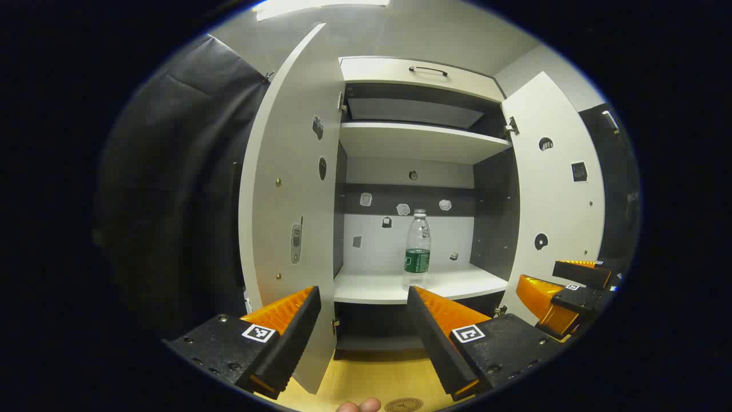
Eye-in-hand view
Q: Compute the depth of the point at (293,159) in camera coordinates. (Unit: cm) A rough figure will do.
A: 17
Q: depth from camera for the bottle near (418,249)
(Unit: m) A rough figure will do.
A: 0.40
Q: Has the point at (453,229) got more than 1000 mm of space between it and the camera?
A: No
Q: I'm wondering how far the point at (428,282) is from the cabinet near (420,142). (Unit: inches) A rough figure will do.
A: 18
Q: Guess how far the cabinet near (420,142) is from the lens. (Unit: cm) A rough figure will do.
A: 47
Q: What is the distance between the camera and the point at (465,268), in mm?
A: 559
